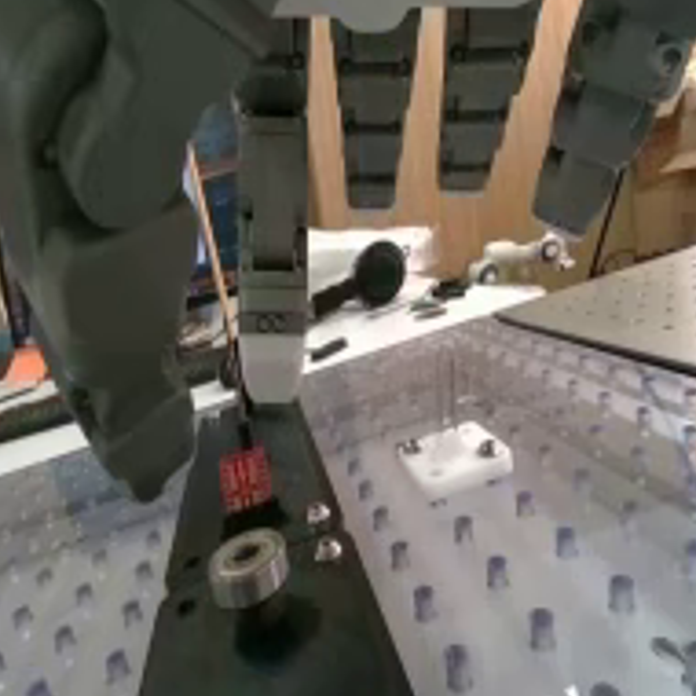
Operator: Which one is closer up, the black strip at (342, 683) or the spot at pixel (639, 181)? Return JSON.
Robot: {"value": "black strip at (342, 683)"}
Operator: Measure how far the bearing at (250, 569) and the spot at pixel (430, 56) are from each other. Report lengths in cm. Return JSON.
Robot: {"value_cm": 271.1}
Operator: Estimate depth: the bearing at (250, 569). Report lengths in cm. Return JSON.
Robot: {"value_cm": 13.9}
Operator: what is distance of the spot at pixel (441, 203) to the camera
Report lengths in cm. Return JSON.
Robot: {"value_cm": 263.6}
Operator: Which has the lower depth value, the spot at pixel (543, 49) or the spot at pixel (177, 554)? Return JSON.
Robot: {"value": "spot at pixel (177, 554)"}
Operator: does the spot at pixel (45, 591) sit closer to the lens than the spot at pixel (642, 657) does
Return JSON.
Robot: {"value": false}
